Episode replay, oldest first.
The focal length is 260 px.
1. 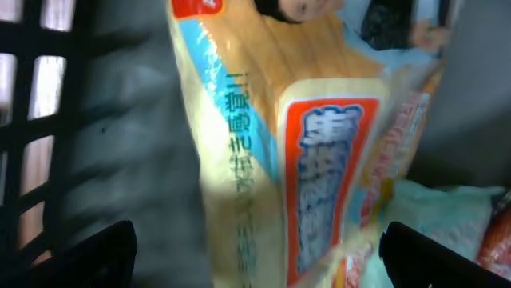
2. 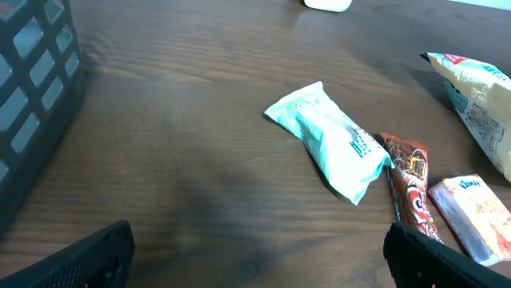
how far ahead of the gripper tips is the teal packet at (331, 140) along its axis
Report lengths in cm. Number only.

14.0

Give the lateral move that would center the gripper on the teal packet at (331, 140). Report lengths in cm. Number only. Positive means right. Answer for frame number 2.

+6.7

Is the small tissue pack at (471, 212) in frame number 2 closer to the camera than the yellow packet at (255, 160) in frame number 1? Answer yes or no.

no

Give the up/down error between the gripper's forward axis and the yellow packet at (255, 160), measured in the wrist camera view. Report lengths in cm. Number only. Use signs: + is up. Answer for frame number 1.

+2.8

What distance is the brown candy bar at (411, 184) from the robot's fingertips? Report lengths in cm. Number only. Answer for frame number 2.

19.5

